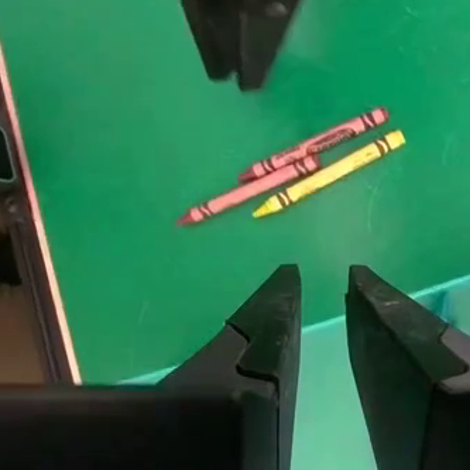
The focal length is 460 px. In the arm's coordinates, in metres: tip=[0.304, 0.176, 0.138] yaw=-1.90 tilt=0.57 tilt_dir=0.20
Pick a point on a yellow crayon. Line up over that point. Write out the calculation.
Yellow crayon: pixel (393, 140)
Spot straight below the gripper: (389, 279)
Error right in the picture ≈ 0.003 m
Error up in the picture ≈ 0.074 m
Picture right, in the arm's axes = (cos(yaw), sin(yaw)) = (cos(-1.90), sin(-1.90)) = (-0.323, -0.946)
Picture up, in the arm's axes = (-sin(yaw), cos(yaw)) = (0.946, -0.323)
Move = error right × picture right + error up × picture up = 0.003 × (-0.323, -0.946) + 0.074 × (0.946, -0.323) = (0.069, -0.027) m
Target = tip + move = (0.304, 0.176) + (0.069, -0.027) = (0.373, 0.149) m
Distance to move = √(0.069² + (-0.027)²) = 0.074 m
Lined up before the move (within 0.02 m)? 0.074 ≥ 0.02, so no
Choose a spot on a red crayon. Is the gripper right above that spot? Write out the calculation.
Red crayon: pixel (373, 117)
Spot straight below the gripper: (389, 279)
Error right in the picture ≈ -0.006 m
Error up in the picture ≈ 0.087 m
Picture right, in the arm's axes = (cos(yaw), sin(yaw)) = (cos(-1.90), sin(-1.90)) = (-0.323, -0.946)
Picture up, in the arm's axes = (-sin(yaw), cos(yaw)) = (0.946, -0.323)
Move = error right × picture right + error up × picture up = -0.006 × (-0.323, -0.946) + 0.087 × (0.946, -0.323) = (0.084, -0.022) m
Target = tip + move = (0.304, 0.176) + (0.084, -0.022) = (0.388, 0.154) m
Distance to move = √(0.084² + (-0.022)²) = 0.087 m
Lined up (within 0.02 m)? 0.087 ≥ 0.02, so no
